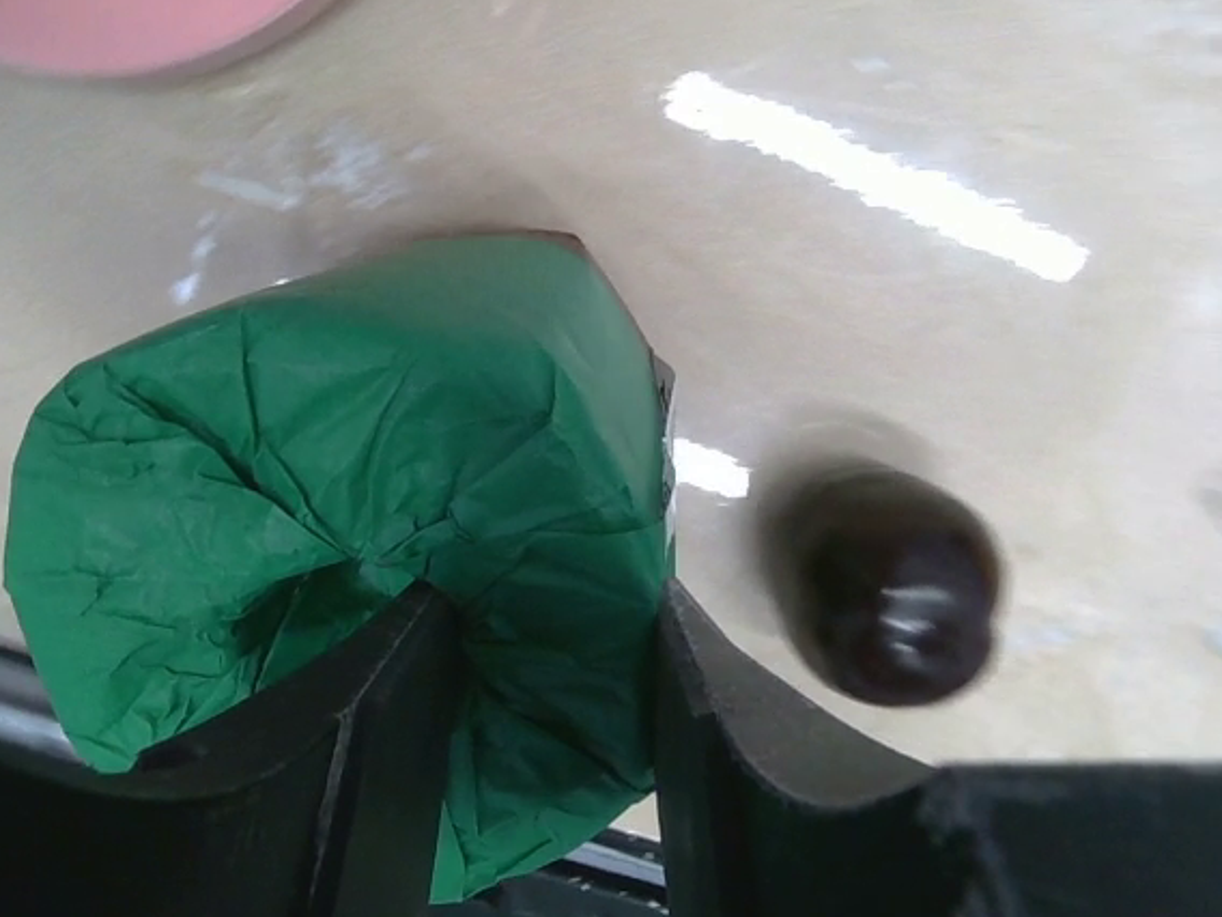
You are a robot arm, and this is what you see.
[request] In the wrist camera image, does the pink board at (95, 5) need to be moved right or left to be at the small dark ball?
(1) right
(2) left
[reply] (1)
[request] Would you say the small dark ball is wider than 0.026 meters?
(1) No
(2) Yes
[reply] (2)
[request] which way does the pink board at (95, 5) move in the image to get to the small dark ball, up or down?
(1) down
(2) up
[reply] (1)
